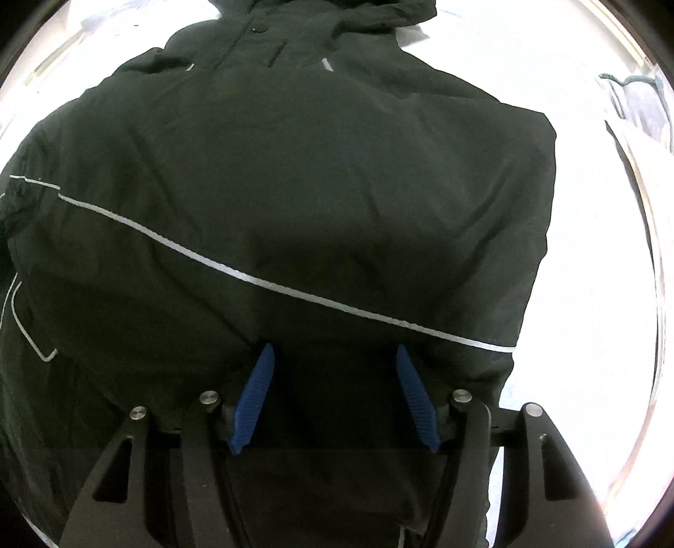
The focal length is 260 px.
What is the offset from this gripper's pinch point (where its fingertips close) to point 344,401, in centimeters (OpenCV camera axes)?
(0.3, 2.1, -1.7)

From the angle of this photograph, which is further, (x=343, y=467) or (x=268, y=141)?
(x=268, y=141)

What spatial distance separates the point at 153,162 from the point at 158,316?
3.90 inches

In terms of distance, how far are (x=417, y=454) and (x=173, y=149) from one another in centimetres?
22.4

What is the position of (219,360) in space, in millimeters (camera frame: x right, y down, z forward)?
(-58, 41, 115)

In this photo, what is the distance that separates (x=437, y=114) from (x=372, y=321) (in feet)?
0.438

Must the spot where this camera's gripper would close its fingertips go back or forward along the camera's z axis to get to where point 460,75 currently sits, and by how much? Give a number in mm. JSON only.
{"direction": "forward", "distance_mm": 41}

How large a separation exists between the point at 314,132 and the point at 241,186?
5.0 centimetres

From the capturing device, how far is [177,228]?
0.400 feet

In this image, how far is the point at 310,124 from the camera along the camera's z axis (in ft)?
0.419

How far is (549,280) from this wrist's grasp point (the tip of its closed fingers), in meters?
0.157

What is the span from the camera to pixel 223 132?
0.127 meters

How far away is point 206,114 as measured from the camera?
0.423ft

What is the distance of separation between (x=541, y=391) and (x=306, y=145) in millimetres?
222

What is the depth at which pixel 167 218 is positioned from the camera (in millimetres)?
122

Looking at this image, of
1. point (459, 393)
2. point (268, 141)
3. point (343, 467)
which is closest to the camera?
point (459, 393)

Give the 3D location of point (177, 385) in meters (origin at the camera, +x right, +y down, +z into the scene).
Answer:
(-0.084, 0.056, 0.110)

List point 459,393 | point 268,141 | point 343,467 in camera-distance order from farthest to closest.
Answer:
point 268,141, point 343,467, point 459,393

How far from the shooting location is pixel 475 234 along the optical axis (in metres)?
0.122

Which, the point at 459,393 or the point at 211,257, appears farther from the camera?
the point at 211,257

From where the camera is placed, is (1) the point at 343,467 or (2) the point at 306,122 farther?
(2) the point at 306,122

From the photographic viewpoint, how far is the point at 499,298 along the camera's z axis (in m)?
0.114

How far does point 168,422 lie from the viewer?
0.209 ft

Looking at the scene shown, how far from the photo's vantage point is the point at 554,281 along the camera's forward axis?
0.139 m

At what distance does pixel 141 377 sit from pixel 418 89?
0.827ft

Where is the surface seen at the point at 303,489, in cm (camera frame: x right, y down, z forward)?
(-1.6, 10.3, 9.4)

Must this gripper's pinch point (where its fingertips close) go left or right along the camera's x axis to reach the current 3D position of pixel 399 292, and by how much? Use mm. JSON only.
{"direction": "right", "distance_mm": 29}
